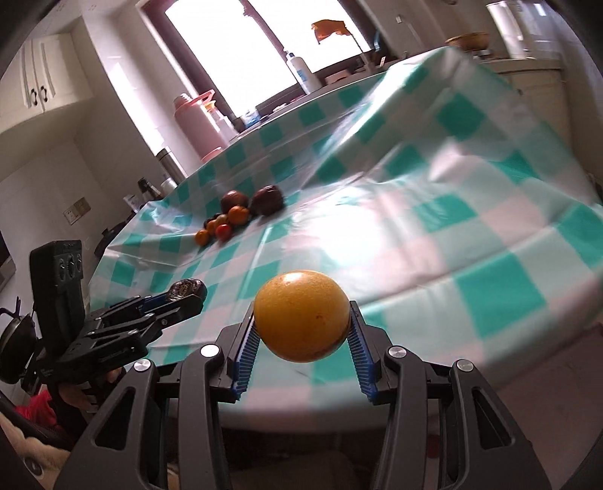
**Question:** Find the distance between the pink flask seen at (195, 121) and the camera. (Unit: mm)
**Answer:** Depth: 714 mm.

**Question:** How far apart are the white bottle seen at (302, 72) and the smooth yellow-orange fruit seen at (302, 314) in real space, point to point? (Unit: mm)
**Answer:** Best guess: 1194 mm.

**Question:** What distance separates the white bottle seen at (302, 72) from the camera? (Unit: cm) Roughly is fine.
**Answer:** Maybe 89 cm.

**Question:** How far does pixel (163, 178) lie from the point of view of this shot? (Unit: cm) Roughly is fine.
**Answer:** I'd say 86 cm.

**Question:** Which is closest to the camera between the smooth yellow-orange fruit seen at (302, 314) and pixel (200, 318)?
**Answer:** That's the smooth yellow-orange fruit seen at (302, 314).

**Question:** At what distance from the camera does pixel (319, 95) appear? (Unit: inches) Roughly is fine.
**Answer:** Somewhere near 37 in.

